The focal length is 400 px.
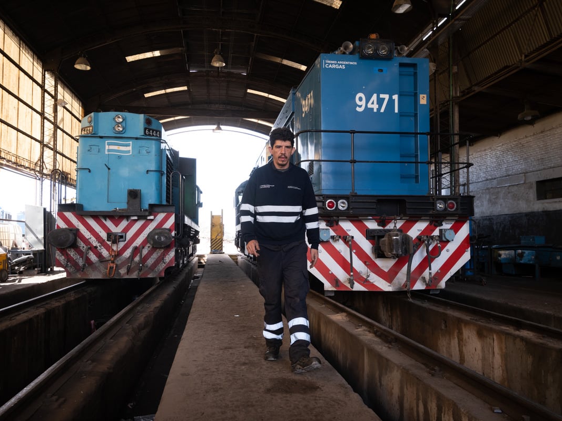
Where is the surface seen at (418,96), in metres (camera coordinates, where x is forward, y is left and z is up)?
(5.70, -1.95, 1.62)

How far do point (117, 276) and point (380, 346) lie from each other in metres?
4.68

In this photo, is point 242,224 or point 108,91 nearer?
point 242,224

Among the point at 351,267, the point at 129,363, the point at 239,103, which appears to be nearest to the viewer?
the point at 129,363

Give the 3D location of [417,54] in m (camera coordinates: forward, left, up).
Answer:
(8.70, -2.96, 3.37)

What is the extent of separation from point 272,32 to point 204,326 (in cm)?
1328

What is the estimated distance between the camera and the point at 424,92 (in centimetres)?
572

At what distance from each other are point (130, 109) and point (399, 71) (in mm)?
17425

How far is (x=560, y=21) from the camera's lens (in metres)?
7.46

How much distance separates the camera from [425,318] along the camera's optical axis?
478 centimetres

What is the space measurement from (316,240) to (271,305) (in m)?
0.60

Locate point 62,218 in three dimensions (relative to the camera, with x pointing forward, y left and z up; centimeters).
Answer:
(644, 352, -13)

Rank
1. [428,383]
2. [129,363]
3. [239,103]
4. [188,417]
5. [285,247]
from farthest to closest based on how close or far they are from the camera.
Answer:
[239,103] > [129,363] > [285,247] > [428,383] > [188,417]

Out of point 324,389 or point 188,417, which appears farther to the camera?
point 324,389

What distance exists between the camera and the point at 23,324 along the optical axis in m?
4.14

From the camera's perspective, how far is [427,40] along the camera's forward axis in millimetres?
8982

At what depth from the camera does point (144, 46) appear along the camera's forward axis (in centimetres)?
1647

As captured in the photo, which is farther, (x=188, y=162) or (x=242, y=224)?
(x=188, y=162)

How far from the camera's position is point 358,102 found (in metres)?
5.62

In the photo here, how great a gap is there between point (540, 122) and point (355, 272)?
34.2ft

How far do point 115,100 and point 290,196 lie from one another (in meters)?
20.3

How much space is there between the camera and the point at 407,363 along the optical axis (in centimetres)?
288

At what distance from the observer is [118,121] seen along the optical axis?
713 centimetres
